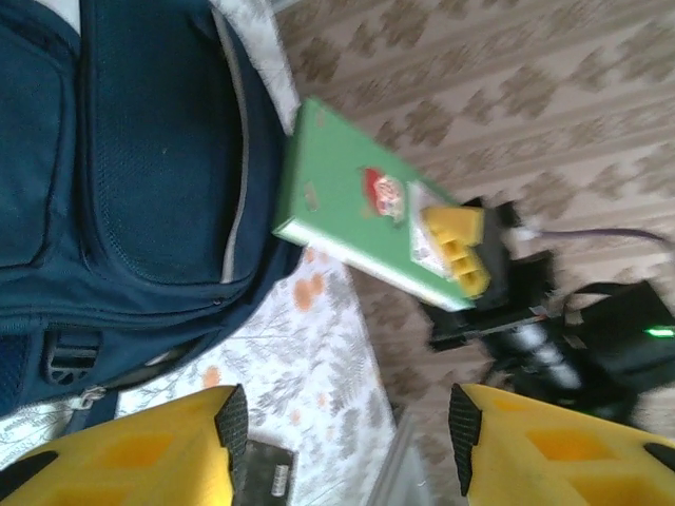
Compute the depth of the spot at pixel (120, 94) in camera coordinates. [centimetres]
23 centimeters.
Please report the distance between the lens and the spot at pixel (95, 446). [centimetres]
6 centimeters.
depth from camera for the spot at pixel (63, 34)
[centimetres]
21 centimeters.
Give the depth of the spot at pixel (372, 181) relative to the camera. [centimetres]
25 centimeters.
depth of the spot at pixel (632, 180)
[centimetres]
52 centimeters.
